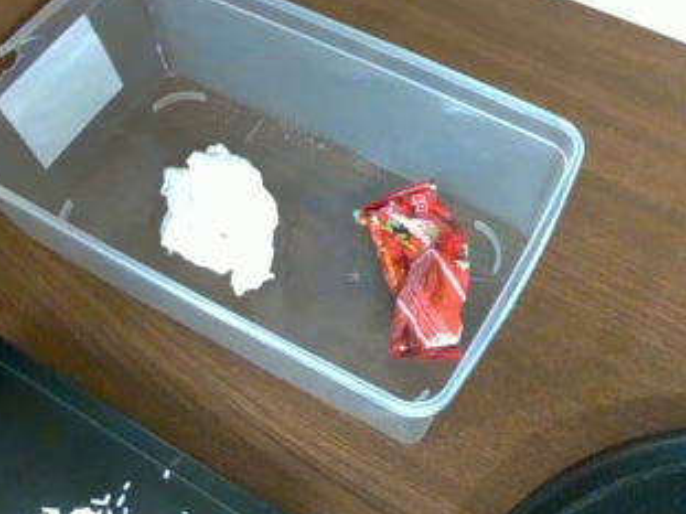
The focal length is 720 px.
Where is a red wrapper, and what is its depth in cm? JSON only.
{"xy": [415, 230], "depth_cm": 42.8}
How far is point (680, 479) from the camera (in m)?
0.39
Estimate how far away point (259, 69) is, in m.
0.47
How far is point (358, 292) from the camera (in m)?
0.44
